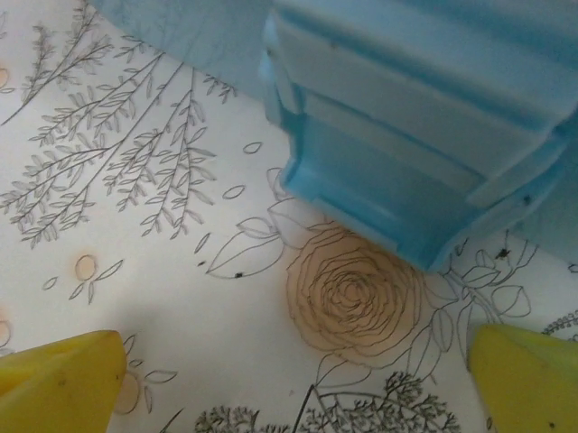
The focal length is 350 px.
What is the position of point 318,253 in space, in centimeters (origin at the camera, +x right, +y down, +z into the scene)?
(0.8, 1.1, 10.5)

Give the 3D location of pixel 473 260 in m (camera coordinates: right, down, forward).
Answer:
(0.050, 0.012, 0.096)

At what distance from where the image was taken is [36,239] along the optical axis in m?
0.124

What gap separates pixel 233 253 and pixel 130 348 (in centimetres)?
4.5

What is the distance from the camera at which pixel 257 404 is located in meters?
0.101

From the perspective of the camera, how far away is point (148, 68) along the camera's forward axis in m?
0.126

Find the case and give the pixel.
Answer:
(406, 135)

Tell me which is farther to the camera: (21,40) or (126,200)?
(21,40)

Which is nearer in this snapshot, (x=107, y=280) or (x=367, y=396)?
(x=367, y=396)

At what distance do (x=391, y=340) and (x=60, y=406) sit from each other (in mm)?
79

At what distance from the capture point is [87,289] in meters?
0.117

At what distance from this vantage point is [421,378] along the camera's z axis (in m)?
0.094

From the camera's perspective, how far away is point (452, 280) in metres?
0.097

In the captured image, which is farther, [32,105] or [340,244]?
[32,105]

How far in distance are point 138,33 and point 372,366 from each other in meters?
0.137

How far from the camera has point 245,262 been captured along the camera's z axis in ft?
0.355

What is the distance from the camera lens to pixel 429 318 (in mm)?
96

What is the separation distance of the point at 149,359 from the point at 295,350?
4.7 cm
